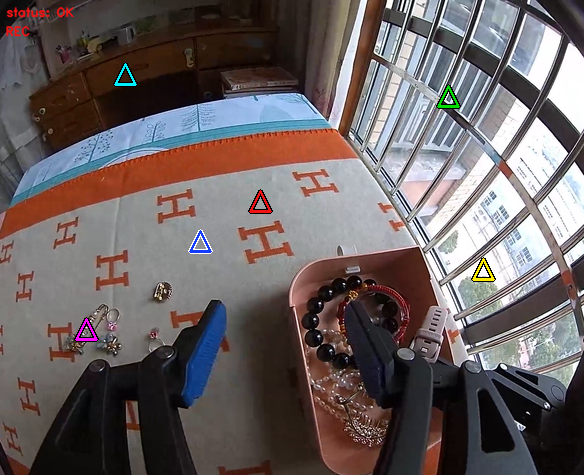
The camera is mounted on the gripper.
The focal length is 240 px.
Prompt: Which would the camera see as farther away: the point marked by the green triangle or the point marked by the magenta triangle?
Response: the point marked by the green triangle

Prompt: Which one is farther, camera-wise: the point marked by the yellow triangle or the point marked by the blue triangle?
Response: the point marked by the yellow triangle

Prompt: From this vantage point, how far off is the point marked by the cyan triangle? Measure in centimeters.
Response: 66.0 centimeters

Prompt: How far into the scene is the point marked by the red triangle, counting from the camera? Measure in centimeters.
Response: 28.0 centimeters

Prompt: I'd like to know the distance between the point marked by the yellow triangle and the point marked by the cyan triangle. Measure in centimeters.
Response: 141.5 centimeters

